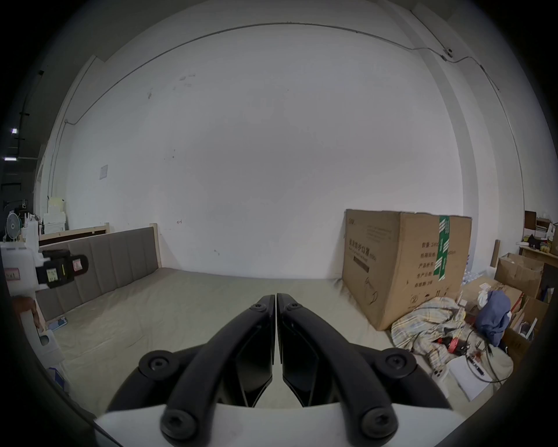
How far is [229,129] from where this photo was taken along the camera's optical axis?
3.564 feet

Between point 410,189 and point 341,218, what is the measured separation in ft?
2.176

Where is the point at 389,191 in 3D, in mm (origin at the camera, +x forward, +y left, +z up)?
(1051, -824, 240)

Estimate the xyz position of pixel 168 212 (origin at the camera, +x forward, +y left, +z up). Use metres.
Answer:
(1.175, 0.921, 0.092)

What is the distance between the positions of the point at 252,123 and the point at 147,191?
1097mm

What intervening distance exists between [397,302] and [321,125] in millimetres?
1175

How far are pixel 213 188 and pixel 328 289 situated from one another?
1.052 m

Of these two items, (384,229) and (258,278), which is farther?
(258,278)

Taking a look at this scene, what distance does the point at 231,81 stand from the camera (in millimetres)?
1043

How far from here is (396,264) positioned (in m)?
0.489

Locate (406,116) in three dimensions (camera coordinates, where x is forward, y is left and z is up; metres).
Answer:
(0.960, -1.123, 0.943)

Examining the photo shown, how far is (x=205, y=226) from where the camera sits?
1.163 m

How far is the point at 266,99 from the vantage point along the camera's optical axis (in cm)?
104.5

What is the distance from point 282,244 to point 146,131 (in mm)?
1726

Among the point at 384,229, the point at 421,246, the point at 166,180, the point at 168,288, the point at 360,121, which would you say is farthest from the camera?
the point at 166,180

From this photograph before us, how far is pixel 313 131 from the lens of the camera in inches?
41.34

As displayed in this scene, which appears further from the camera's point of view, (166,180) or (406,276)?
(166,180)

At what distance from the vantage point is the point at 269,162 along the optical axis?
1.092 metres

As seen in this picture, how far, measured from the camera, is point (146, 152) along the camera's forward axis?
1.143 meters

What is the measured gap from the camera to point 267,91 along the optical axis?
1.038 m

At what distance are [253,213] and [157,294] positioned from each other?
827mm

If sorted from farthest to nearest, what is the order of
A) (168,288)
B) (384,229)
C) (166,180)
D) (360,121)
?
(166,180) → (360,121) → (168,288) → (384,229)

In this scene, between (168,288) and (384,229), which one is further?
(168,288)
